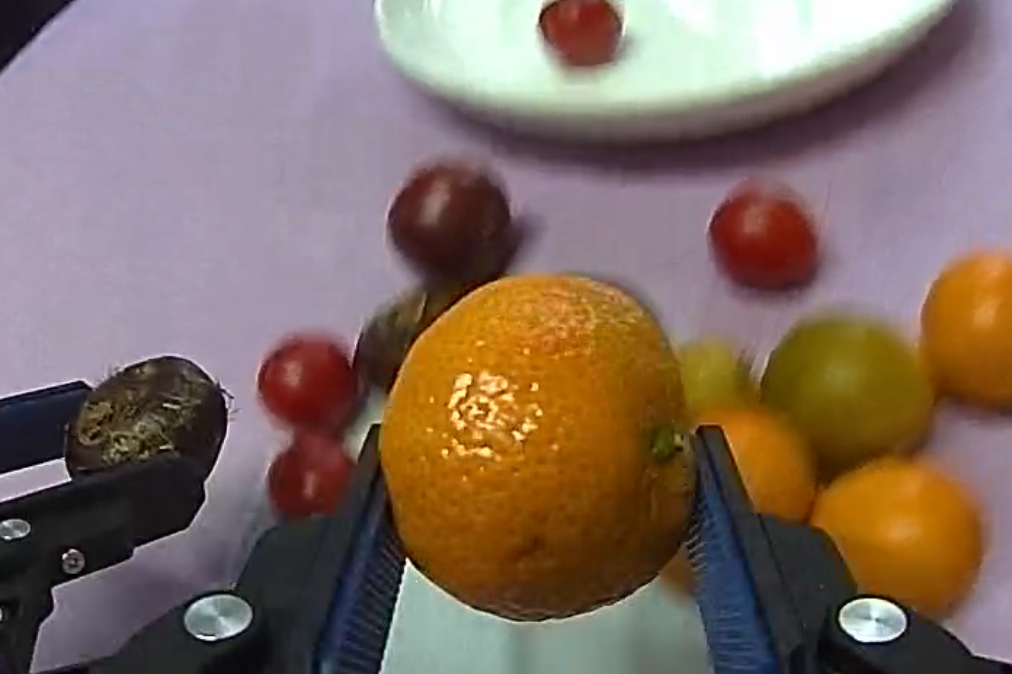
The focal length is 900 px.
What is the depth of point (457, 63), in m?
0.365
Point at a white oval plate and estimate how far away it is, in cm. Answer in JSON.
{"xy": [765, 10], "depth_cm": 34.6}
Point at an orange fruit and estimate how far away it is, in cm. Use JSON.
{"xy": [540, 477], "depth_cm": 9.6}
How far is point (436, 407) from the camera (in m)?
0.101
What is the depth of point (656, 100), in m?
0.271
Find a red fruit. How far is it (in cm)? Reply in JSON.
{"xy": [765, 240], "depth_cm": 24.6}
